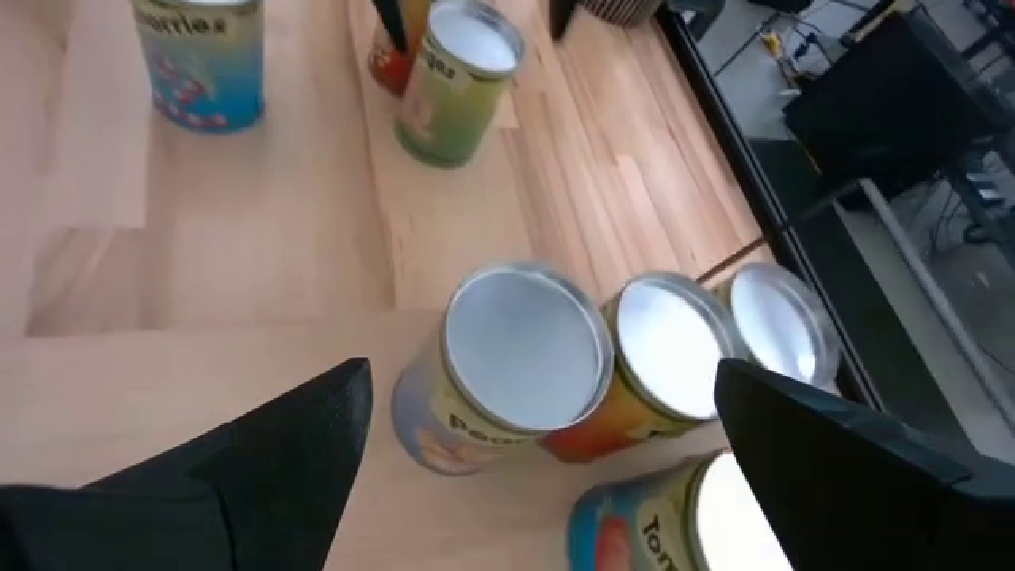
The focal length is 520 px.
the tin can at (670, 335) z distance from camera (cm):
22.2
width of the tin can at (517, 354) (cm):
6.2
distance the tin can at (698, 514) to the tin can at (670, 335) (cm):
7.1
